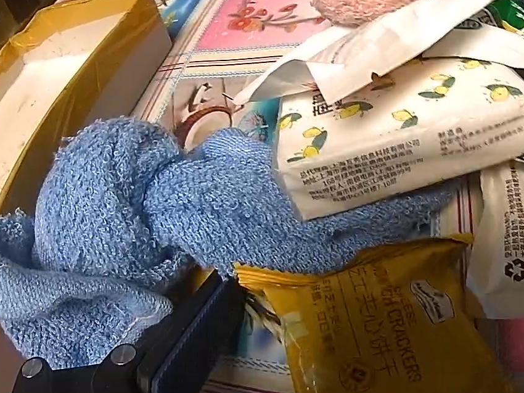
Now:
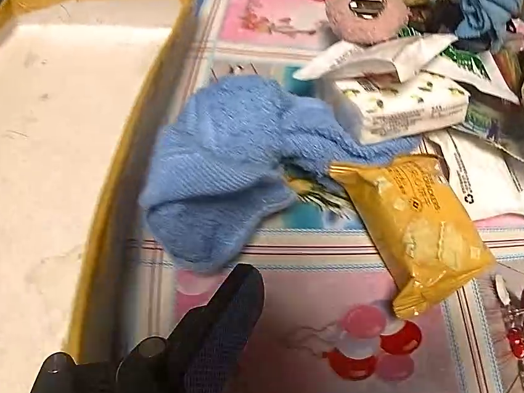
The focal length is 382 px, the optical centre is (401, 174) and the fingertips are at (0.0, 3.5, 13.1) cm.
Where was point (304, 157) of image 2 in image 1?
[187, 251]
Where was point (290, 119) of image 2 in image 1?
[163, 188]
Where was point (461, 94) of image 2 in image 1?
[515, 95]
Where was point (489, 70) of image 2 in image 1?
out of view
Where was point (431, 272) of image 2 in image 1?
out of view
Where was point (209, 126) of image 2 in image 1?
[40, 212]
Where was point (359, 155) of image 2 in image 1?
[287, 246]
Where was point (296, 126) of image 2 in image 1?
[171, 200]
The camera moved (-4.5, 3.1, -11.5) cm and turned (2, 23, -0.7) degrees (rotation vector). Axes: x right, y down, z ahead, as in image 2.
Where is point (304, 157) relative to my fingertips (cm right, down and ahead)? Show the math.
Match in image 1: (187, 251)
Lens distortion: large, but it mostly cancels out here
With the camera's turn undone = (187, 251) rotated by (-2, -23, 0.7) degrees = (-99, 296)
Shift in x = -99 − 304 = -403 px
Pixels from centre = -99 − 401 = -500 px
Depth = (focal length × move right − pixels from centre × move ahead) / shift = (382 × (-4.5) − (-500) × (-11.5)) / (-403) = (-1719 − 5750) / (-403) = -7469 / (-403) = 18.5 cm
Right of the camera = (x − centre x) × depth / focal length = (304 − 401) × 18.5 / 382 = -4.7 cm
Down from the camera = (y − centre y) × depth / focal length = (157 − 174) × 18.5 / 382 = -0.8 cm
Offset = (right, down, depth) − fingertips = (-4.7, -0.8, 18.5) − (0.0, 3.5, 13.1) = (-4.7, -4.3, 5.4) cm
Between the fingers? no
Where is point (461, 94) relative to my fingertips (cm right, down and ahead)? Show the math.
Match in image 1: (515, 95)
Lens distortion: small
With the camera's turn undone = (515, 95) rotated by (-2, -23, 0.7) degrees = (359, 112)
Shift in x = 359 − 461 = -102 px
Pixels from centre = 359 − 401 = -42 px
Depth = (focal length × move right − pixels from centre × move ahead) / shift = (382 × (-4.5) − (-42) × (-11.5)) / (-102) = (-1719 − 483) / (-102) = -2202 / (-102) = 21.6 cm
Right of the camera = (x − centre x) × depth / focal length = (461 − 401) × 21.6 / 382 = 3.4 cm
Down from the camera = (y − centre y) × depth / focal length = (94 − 174) × 21.6 / 382 = -4.5 cm
Offset = (right, down, depth) − fingertips = (3.4, -4.5, 21.6) − (0.0, 3.5, 13.1) = (3.4, -8.0, 8.5) cm
Between the fingers? no
